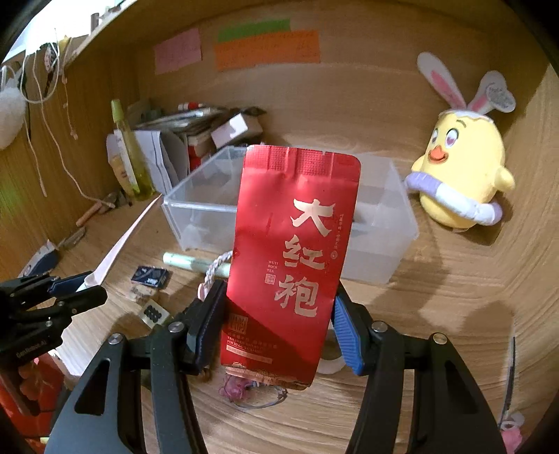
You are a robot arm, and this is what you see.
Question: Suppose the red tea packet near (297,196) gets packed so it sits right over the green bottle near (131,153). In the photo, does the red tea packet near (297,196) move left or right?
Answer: left

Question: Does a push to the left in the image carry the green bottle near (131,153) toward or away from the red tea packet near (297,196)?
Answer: away from

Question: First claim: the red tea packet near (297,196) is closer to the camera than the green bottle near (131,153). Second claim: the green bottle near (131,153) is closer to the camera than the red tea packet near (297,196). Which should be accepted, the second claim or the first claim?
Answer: the first claim

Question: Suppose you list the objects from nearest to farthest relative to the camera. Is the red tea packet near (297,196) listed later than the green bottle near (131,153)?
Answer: no

